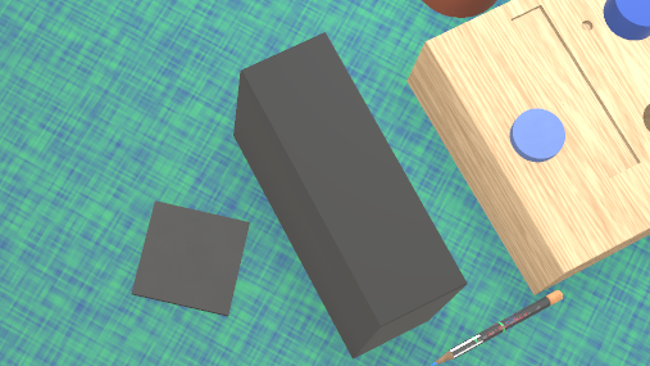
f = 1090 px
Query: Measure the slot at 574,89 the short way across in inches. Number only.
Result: 1.0
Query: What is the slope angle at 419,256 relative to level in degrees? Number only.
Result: 0
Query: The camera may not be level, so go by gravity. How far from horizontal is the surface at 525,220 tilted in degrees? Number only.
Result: 89
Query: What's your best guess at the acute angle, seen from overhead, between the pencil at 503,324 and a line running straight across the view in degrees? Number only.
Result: 30
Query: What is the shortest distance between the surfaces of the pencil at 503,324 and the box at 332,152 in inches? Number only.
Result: 1.0
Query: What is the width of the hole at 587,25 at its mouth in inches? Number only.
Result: 0.3
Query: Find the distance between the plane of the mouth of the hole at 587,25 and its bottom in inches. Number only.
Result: 0.2
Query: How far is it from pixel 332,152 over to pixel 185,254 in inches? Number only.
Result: 6.0
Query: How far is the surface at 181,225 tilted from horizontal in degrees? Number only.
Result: 0
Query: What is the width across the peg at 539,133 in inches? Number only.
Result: 1.5
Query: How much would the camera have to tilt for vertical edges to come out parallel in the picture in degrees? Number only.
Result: 70
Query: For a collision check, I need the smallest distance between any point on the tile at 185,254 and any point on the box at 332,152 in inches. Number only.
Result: 0.8
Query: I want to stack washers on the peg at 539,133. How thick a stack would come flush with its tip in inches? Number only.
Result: 0.3
